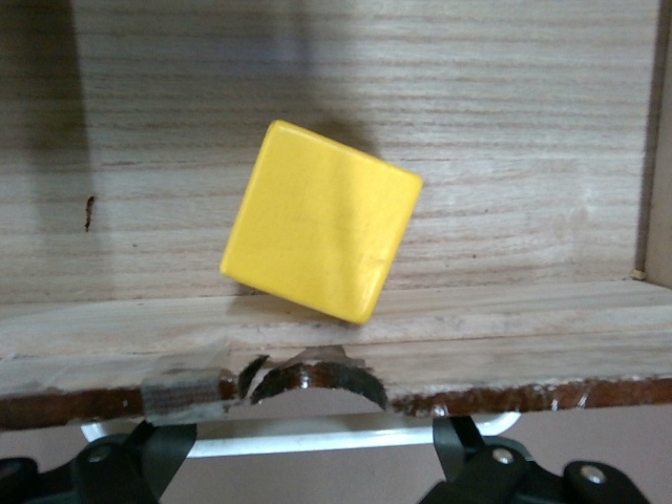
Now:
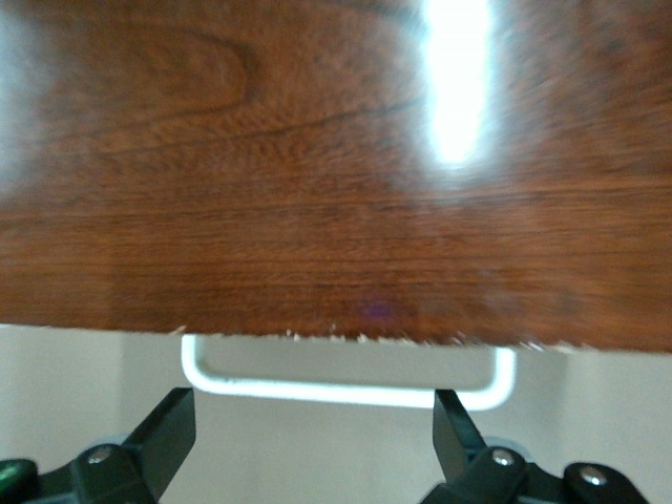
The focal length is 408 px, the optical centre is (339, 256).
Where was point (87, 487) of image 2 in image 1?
on the gripper
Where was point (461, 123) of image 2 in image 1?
out of view
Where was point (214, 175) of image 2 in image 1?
out of view
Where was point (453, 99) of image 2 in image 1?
out of view
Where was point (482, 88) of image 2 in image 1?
out of view
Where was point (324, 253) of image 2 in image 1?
out of view
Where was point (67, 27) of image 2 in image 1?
out of view
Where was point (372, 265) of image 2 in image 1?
out of view
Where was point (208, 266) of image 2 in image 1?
out of view
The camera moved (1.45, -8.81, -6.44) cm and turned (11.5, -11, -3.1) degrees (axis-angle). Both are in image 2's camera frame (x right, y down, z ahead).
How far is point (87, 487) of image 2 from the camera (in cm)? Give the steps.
Match in image 1: it moves with the camera, so can't triangulate
Depth by eye ≈ 9.8 cm
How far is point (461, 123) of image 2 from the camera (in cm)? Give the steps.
Match in image 1: out of view, so can't triangulate
Depth by eye ≈ 14.9 cm
